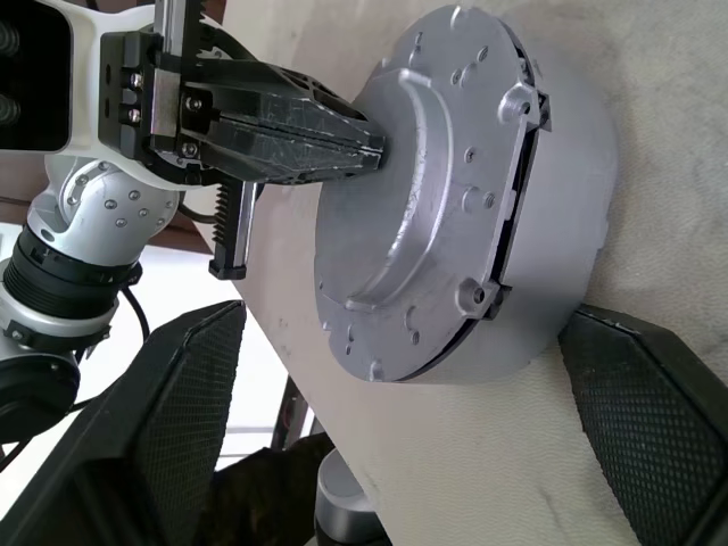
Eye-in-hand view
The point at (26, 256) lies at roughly 0.224 m from the camera.
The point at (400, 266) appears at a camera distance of 0.101 m.
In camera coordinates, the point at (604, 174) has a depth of 0.088 m.
